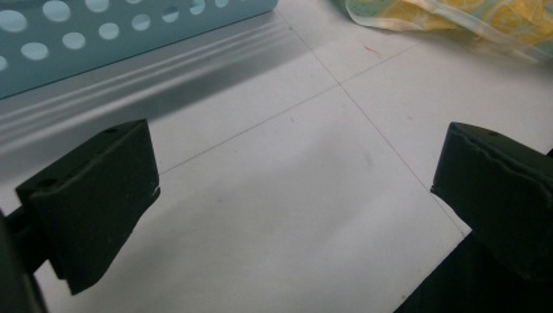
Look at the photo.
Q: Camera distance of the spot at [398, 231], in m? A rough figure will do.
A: roughly 0.14m
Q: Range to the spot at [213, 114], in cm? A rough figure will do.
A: roughly 15cm
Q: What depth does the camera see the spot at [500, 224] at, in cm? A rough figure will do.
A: roughly 7cm
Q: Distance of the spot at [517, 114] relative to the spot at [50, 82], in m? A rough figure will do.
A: roughly 0.28m
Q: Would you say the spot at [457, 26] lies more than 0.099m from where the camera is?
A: yes
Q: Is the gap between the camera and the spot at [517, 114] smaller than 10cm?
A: no
